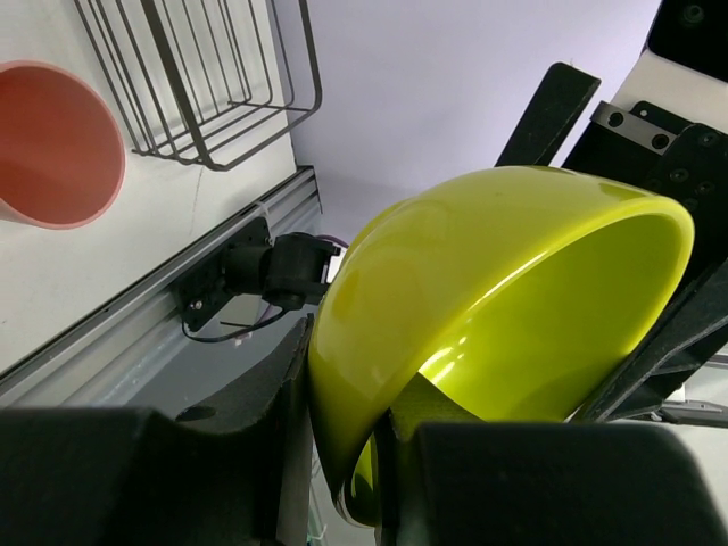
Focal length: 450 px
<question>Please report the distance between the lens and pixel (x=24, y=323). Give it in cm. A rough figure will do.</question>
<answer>35 cm</answer>
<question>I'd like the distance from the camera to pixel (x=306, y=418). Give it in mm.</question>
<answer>97 mm</answer>
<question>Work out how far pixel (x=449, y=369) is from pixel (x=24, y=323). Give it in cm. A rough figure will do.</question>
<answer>35 cm</answer>
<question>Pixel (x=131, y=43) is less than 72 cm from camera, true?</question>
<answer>yes</answer>
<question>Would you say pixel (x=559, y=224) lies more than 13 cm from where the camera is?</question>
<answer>no</answer>
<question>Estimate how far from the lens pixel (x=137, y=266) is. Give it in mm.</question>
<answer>452 mm</answer>
